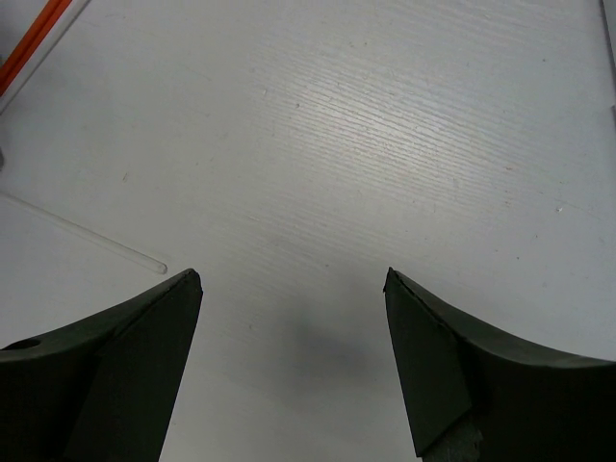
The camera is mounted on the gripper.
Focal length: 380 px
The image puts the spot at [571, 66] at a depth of 22.6cm.
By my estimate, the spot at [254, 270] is 27.0cm from the camera.
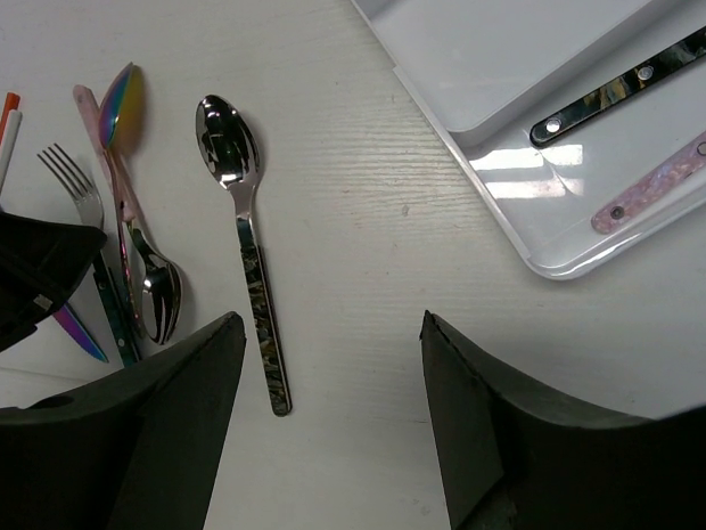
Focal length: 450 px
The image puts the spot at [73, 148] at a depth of 35.4cm.
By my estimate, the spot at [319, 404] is 29.3cm from the camera.
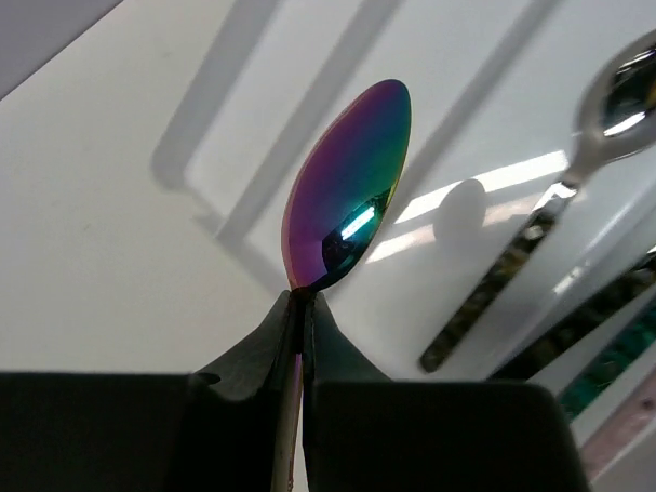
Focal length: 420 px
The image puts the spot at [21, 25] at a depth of 37.4cm.
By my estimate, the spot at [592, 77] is 22.6cm from the camera.
